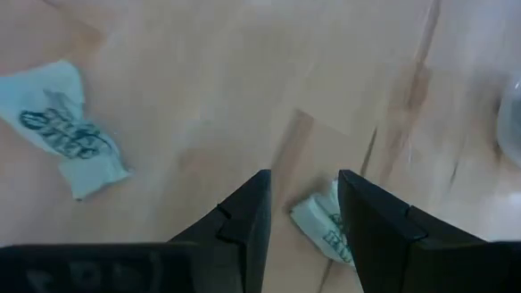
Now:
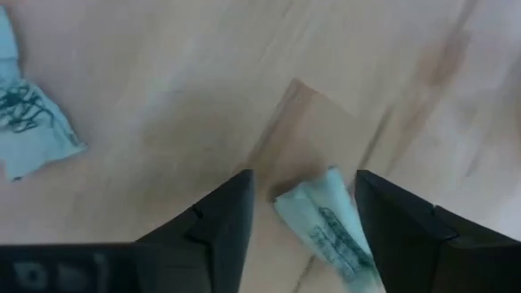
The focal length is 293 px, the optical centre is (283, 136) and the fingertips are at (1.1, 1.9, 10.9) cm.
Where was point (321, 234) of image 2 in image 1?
[335, 238]
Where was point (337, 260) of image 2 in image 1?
[352, 260]
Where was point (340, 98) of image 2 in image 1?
[335, 123]
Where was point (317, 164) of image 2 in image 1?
[323, 178]
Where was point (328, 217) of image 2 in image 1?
[338, 223]
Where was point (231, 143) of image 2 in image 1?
[249, 164]
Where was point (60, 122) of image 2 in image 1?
[115, 152]
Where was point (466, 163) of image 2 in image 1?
[446, 172]
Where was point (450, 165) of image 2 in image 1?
[434, 175]
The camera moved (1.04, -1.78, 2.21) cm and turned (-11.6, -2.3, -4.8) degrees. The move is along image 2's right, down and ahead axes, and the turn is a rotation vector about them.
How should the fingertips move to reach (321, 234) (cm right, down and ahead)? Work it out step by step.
Match in image 1: (335, 238)
Lens distortion: small
Corrected for the turn = (335, 238) rotated by (11.6, 2.3, 4.8) degrees = (338, 180)
Shift in y = 180 - 234 = -54 px
Pixels from centre = 180 - 136 = 44 px
Depth = (focal length * move down - pixels from centre * move ahead) / shift = (293 * (-1.78) - 44 * 2.21) / (-54) = (-521.54 - 97.24) / (-54) = -618.78 / (-54) = 11.5 cm
Right of the camera = (x - centre x) * depth / focal length = (321 - 283) * 11.5 / 293 = 1.5 cm
Down from the camera = (y - centre y) * depth / focal length = (234 - 136) * 11.5 / 293 = 3.8 cm
Offset = (right, down, depth) - fingertips = (1.5, 3.8, 11.5) - (1.1, 1.9, 10.9) = (0.4, 1.9, 0.6) cm
Would the fingertips close on that exact spot? no
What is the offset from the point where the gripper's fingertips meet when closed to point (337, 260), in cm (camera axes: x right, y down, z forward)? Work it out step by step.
Match in image 1: (352, 260)
Lens distortion: small
Corrected for the turn = (352, 260) rotated by (11.6, 2.3, 4.8) degrees = (352, 201)
Shift in y = 201 - 260 = -59 px
Pixels from centre = 201 - 136 = 65 px
Depth = (focal length * move down - pixels from centre * move ahead) / shift = (293 * (-1.78) - 65 * 2.21) / (-59) = (-521.54 - 143.65) / (-59) = -665.19 / (-59) = 11.3 cm
Right of the camera = (x - centre x) * depth / focal length = (337 - 283) * 11.3 / 293 = 2.1 cm
Down from the camera = (y - centre y) * depth / focal length = (260 - 136) * 11.3 / 293 = 4.8 cm
Offset = (right, down, depth) - fingertips = (2.1, 4.8, 11.3) - (1.1, 1.9, 10.9) = (1.0, 2.9, 0.4) cm
Would the fingertips close on that exact spot? no
